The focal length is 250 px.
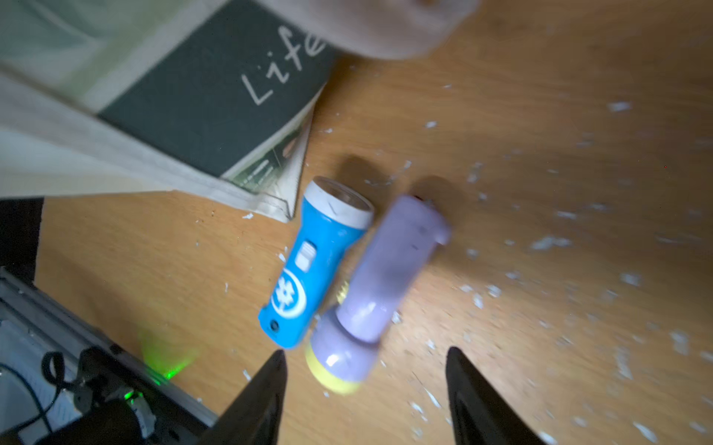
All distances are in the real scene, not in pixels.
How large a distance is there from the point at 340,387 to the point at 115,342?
29.5cm

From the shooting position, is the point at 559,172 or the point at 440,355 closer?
the point at 559,172

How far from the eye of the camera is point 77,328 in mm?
298

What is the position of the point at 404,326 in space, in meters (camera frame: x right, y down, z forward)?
(0.034, 0.070, 0.180)

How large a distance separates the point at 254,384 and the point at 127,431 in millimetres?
283

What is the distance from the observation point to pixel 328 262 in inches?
6.37

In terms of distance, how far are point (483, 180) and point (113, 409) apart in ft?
1.231

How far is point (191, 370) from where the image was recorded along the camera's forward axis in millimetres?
246

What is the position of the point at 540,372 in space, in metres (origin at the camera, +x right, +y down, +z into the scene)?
(0.115, 0.088, 0.156)

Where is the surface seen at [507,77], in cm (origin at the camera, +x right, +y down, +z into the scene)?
(9.4, -8.5, 15.7)

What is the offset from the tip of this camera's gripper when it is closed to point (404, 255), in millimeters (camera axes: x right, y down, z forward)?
(22, -33, 49)

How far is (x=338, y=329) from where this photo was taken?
15.2 centimetres

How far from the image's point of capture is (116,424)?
23.3 centimetres

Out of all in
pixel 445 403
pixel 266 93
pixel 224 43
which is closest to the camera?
pixel 224 43

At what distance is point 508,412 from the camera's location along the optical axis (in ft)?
0.217

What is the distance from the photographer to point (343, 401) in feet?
0.646

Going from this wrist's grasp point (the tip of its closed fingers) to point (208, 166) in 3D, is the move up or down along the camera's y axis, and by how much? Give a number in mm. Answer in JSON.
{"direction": "up", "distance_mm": 76}

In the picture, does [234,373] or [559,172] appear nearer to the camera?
[559,172]

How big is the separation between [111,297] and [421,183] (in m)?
0.354

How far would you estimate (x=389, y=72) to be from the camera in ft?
0.587

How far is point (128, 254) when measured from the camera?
0.269 metres

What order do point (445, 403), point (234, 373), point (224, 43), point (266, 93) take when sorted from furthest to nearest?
point (234, 373)
point (445, 403)
point (266, 93)
point (224, 43)

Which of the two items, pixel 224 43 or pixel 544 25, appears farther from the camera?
pixel 544 25

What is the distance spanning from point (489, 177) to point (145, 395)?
365 millimetres

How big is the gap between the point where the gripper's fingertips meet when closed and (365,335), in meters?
0.058

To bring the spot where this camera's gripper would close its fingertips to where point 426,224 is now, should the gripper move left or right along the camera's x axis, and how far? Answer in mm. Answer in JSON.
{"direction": "right", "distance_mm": 34}

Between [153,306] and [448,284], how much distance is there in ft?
0.957
